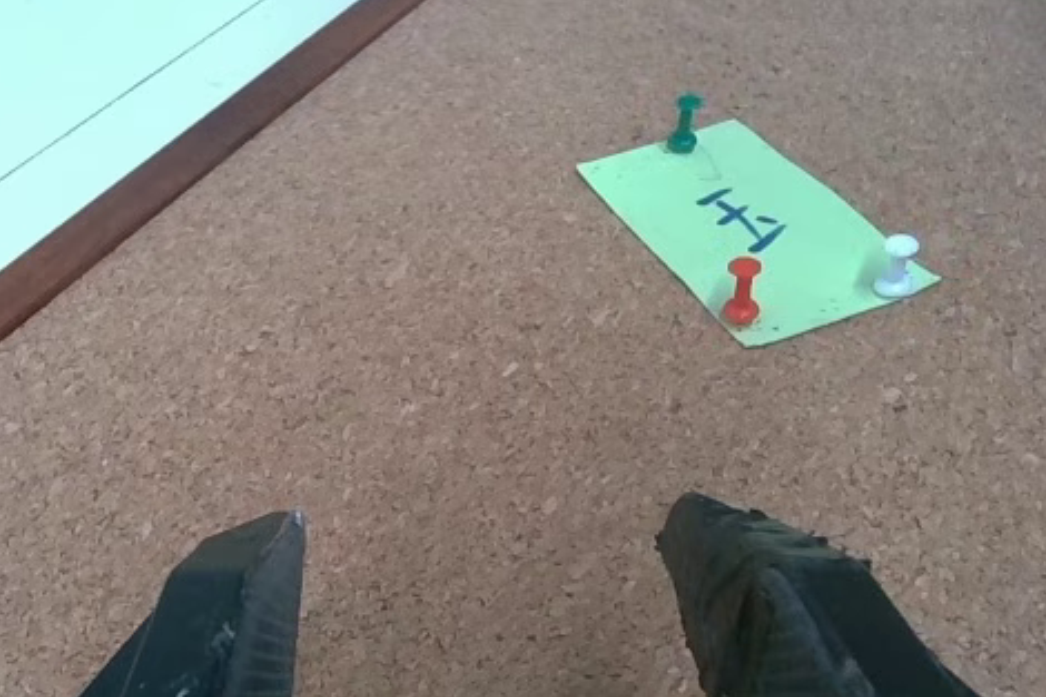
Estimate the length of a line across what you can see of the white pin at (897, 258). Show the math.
True span ≈ 1.4 cm
Edge pixels: (893, 298), (900, 234)
Apparent span = √((900 − 893)² + (298 − 234)²) = 64 px
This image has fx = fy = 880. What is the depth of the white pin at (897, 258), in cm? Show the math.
Distance = focal length × true span / apparent span = 880 × 1.4 / 64 = 19.2 cm
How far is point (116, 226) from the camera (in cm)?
22.3
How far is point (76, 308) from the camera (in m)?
0.207
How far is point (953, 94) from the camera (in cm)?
23.6
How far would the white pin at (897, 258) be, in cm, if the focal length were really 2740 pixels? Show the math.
Distance = focal length × true span / apparent span = 2740 × 1.4 / 64 = 59.9 cm
